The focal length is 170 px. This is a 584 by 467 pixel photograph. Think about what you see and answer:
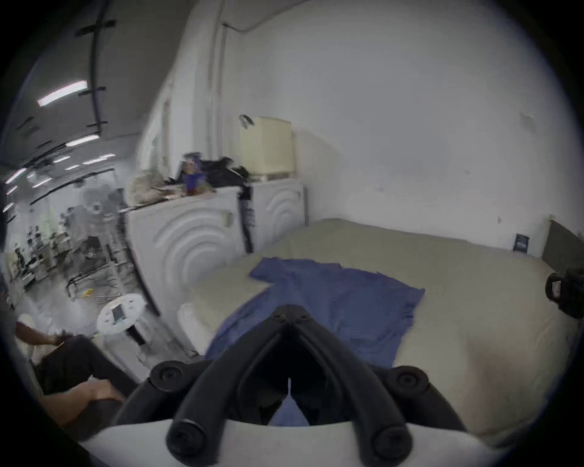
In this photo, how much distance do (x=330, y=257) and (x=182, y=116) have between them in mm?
1993

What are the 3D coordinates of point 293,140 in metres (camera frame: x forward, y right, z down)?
(1.405, 0.014, -0.838)

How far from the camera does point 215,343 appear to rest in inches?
14.19

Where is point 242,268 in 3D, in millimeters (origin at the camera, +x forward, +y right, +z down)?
(715, -214, 148)

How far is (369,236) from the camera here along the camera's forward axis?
974 mm

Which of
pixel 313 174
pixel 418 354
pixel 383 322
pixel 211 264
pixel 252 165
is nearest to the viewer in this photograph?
pixel 418 354

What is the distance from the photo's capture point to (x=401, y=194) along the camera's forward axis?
3.385ft

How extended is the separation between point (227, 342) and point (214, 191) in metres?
0.628

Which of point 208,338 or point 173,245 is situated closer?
point 208,338

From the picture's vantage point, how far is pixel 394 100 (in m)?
0.823

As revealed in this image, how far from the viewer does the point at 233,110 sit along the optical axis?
5.008ft

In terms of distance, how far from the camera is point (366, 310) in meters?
0.438

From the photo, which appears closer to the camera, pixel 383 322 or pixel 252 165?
pixel 383 322

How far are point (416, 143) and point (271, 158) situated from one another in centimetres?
104.2

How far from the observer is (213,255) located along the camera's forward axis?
0.774 m

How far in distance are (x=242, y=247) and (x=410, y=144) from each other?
1273 mm

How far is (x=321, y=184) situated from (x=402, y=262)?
0.960m

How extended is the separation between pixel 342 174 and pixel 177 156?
1.810 metres

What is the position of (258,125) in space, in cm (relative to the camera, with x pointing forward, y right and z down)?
(104.9, -23.8, -77.2)

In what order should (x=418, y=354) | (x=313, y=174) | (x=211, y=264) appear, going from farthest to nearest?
(x=313, y=174) → (x=211, y=264) → (x=418, y=354)

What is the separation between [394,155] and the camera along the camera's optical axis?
977mm

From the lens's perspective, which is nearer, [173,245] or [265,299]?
[265,299]

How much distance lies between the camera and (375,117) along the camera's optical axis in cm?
95.6
